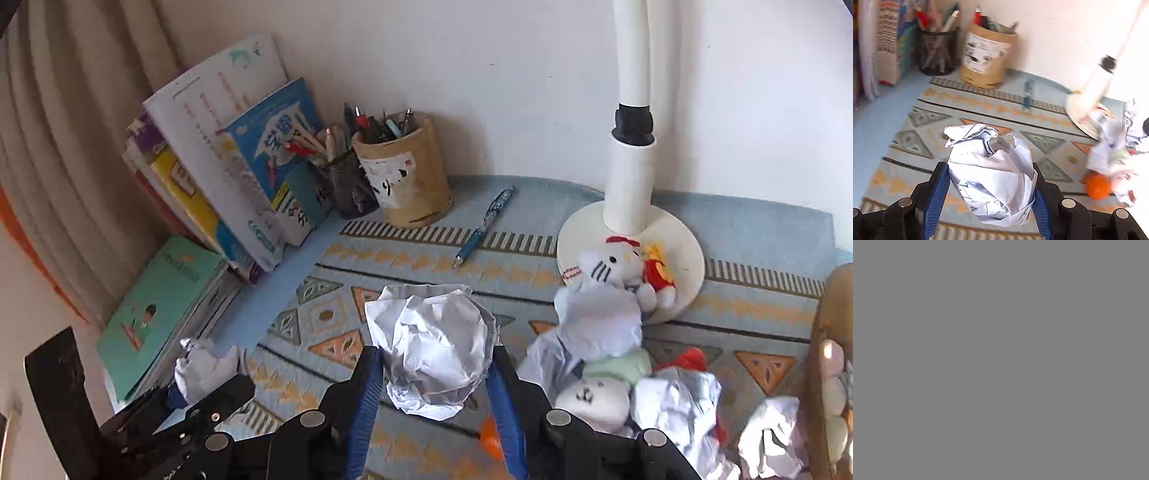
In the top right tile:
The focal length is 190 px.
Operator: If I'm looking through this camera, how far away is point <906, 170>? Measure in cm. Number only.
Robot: 20
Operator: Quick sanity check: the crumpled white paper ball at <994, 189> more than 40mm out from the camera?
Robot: Yes
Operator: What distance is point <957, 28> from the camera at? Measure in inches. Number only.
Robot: 14
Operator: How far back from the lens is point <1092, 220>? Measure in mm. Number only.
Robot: 67
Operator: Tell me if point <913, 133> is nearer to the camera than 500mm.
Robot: Yes
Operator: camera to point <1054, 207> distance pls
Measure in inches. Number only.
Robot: 3
